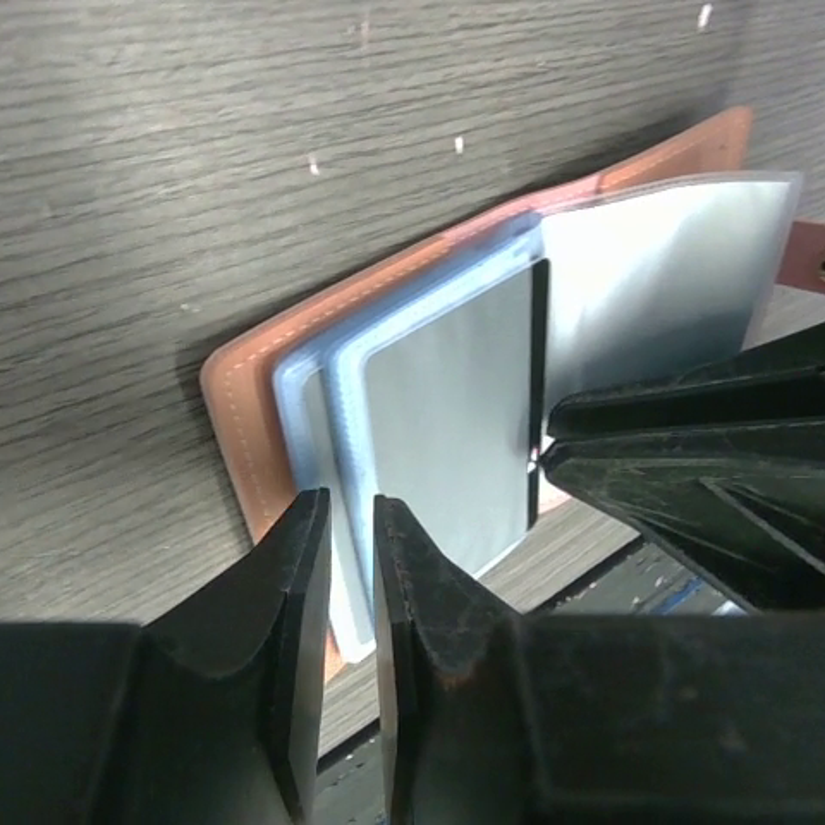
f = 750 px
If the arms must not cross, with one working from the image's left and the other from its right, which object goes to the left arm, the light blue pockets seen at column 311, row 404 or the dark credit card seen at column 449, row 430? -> the light blue pockets
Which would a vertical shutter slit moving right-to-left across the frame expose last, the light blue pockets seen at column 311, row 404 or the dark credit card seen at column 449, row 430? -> the light blue pockets
